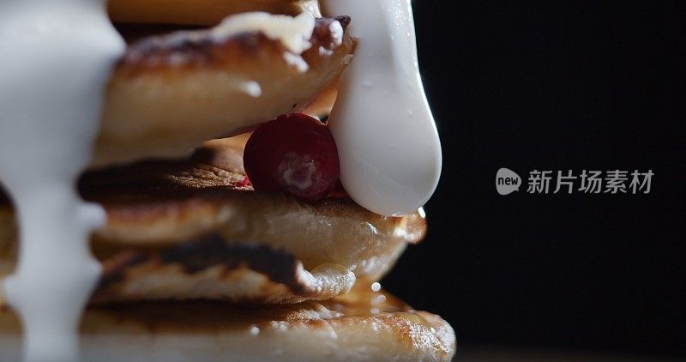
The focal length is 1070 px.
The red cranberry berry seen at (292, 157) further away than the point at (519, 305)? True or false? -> False.
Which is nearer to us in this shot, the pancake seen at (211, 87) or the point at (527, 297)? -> The pancake seen at (211, 87).
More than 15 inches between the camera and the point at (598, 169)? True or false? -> False.
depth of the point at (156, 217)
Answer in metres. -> ~0.124 metres.
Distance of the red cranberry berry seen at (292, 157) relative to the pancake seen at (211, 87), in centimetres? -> ~2.2 centimetres.
